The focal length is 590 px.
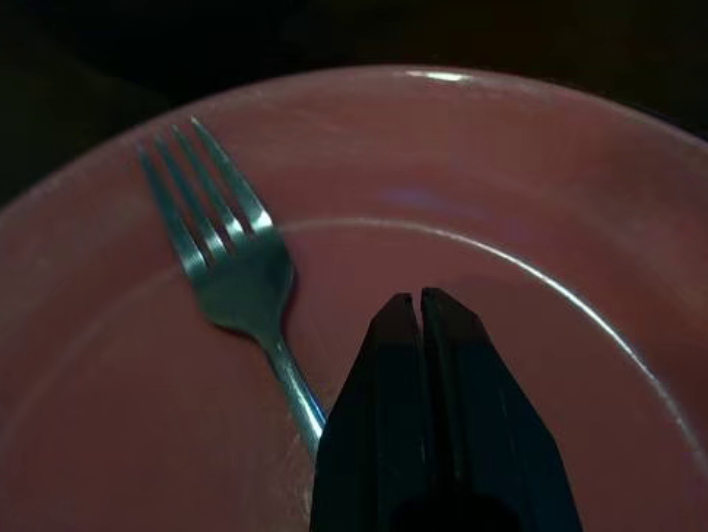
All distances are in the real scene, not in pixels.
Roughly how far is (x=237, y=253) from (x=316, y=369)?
3.3 centimetres

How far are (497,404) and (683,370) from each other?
5.2 centimetres

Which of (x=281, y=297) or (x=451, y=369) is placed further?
(x=281, y=297)

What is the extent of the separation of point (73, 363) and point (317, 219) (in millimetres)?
63

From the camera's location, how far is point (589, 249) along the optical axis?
0.395 ft

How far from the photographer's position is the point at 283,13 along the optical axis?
183 millimetres

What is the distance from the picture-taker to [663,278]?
0.364 ft

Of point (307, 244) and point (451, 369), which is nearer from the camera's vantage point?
point (451, 369)

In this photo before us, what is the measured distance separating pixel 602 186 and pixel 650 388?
0.040 meters

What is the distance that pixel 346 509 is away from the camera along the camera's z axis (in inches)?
2.58

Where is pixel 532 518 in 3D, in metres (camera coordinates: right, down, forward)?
(0.019, 0.027, 0.064)

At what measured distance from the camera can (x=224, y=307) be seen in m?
0.130

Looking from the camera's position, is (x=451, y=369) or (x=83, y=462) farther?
(x=83, y=462)

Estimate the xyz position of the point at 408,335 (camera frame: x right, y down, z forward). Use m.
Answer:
(0.008, 0.010, 0.086)

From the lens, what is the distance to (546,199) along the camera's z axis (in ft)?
0.410

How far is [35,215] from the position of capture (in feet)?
0.456

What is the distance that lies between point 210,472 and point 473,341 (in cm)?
6.1

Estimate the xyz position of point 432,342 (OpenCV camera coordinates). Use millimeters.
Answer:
(11, 11, 86)

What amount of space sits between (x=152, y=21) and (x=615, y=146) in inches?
4.65

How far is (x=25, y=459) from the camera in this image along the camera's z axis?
122mm

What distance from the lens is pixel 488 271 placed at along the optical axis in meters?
0.127
